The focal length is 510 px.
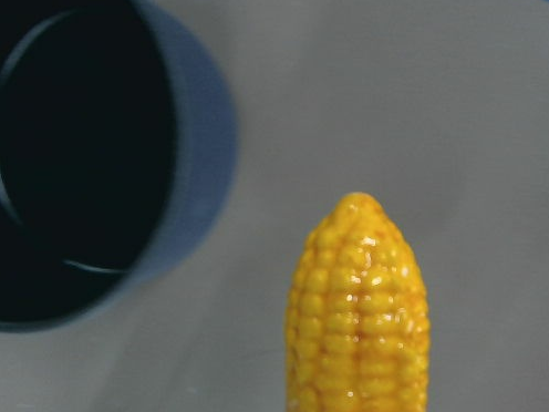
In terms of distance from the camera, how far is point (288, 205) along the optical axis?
280mm

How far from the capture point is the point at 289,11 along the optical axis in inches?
10.73

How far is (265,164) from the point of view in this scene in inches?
11.10

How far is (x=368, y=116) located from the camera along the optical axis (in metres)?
0.266

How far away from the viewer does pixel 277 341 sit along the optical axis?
28.7cm

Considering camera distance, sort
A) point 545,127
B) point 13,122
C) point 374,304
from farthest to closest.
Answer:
point 13,122
point 545,127
point 374,304

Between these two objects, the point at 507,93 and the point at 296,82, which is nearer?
the point at 507,93

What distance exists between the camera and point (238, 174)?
28.6 cm

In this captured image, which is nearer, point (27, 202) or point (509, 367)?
point (509, 367)

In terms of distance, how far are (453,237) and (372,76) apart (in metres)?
0.094

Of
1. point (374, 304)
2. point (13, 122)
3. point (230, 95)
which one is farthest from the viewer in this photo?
point (13, 122)

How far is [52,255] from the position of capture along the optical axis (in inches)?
12.01

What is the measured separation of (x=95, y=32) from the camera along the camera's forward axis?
295mm

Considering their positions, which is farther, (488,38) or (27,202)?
(27,202)

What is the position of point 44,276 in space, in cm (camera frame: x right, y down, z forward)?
(-12.5, 3.8, 28.5)

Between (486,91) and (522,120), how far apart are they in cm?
2.3

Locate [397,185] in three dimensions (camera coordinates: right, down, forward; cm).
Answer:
(6.5, -1.1, 26.5)

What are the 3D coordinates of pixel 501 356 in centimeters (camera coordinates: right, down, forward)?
(11.7, 7.7, 25.8)

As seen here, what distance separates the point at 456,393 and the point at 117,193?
0.709 ft

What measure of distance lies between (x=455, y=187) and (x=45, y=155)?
0.771ft

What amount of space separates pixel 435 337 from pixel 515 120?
0.119m

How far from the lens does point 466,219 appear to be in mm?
258

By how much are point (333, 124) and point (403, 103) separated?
3.8 cm
